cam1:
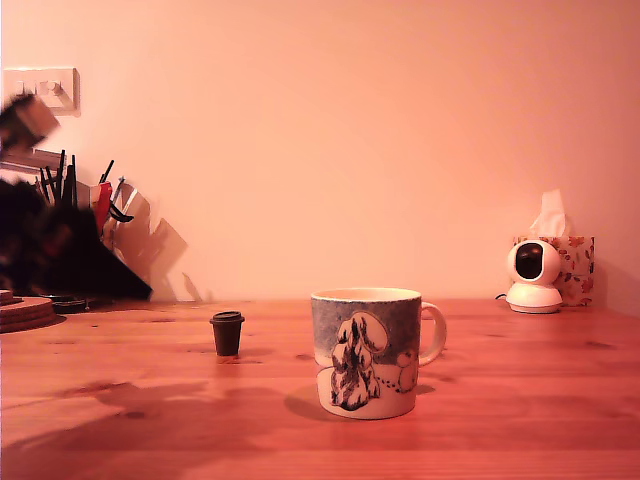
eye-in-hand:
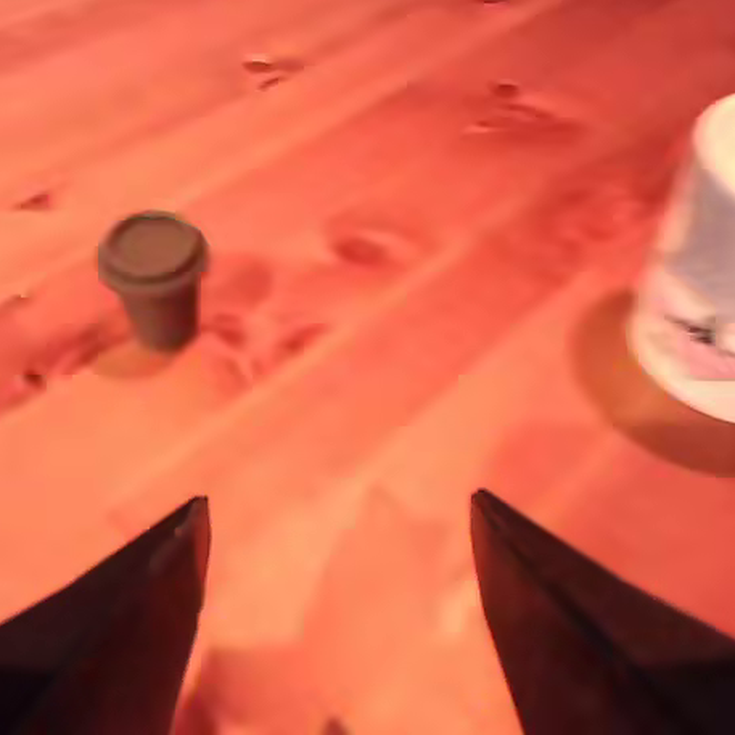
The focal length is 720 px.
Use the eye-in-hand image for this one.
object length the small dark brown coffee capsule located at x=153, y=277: 5 cm
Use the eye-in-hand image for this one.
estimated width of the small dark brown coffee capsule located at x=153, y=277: 3 cm
